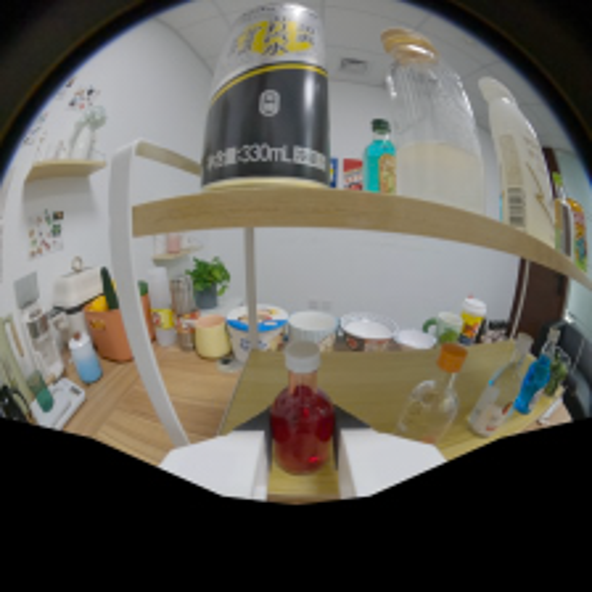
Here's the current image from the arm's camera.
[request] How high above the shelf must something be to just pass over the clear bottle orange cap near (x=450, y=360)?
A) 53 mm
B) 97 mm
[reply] B
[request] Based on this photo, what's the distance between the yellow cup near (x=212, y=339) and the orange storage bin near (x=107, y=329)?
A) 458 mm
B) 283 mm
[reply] B
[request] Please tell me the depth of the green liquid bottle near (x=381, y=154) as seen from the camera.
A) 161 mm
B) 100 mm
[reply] A
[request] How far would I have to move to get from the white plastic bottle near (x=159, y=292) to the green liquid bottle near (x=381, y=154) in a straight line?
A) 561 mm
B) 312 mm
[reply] A
